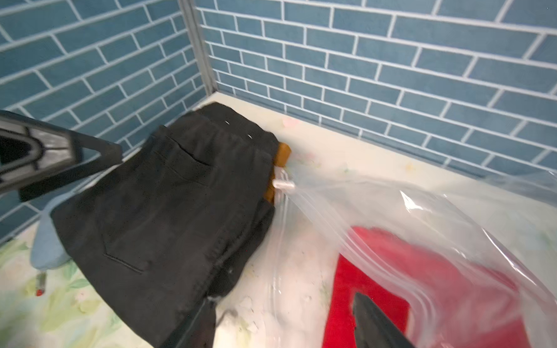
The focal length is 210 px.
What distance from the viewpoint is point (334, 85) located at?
22.68 inches

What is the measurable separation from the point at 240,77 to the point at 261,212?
1.974 ft

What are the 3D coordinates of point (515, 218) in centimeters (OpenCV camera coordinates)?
(47.5, 8.3, 42.0)

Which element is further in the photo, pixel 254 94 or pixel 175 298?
pixel 254 94

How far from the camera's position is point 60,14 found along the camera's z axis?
0.431 metres

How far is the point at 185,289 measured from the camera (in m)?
0.222

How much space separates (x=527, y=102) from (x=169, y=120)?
0.868 metres

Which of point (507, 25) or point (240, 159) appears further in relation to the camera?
point (507, 25)

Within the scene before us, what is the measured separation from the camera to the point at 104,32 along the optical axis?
49.9 centimetres

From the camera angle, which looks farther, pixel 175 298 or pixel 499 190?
pixel 499 190

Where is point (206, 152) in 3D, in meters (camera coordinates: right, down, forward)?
(-0.110, -0.030, 0.325)

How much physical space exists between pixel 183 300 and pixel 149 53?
62.8 centimetres

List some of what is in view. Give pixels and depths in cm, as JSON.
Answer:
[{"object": "small grey-blue oval case", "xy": [48, 252], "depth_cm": 37.2}]

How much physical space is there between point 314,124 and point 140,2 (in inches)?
21.09

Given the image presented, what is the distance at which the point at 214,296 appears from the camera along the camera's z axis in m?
0.249

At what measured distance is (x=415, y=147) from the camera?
54.6cm

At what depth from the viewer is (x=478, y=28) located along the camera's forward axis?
36.8 cm

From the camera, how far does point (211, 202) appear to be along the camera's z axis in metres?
0.277
